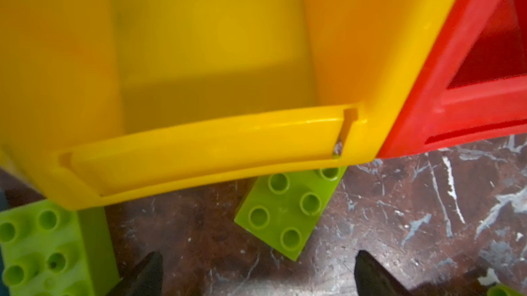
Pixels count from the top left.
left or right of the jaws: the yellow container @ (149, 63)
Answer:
left
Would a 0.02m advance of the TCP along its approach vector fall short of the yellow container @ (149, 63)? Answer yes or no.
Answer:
Yes.
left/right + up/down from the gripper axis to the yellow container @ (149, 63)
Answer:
Left: 0.054m / up: 0.066m.
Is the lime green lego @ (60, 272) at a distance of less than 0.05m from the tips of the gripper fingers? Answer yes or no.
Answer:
No.
